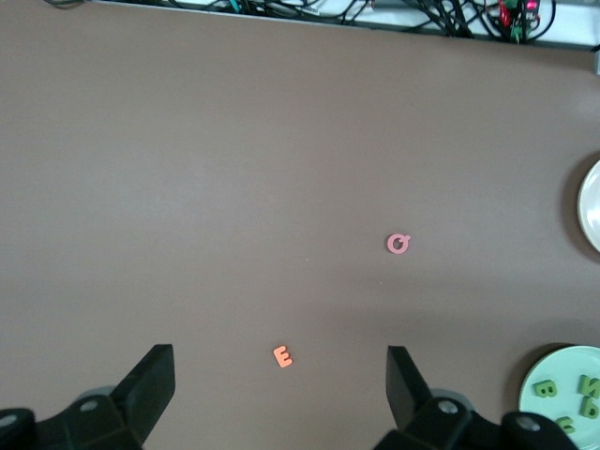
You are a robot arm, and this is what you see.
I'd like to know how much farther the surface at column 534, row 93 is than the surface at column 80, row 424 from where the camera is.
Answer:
51.2 cm
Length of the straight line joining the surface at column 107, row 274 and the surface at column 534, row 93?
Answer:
77.5 cm
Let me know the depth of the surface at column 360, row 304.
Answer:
59.7 cm
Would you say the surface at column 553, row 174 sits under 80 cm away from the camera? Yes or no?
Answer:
yes
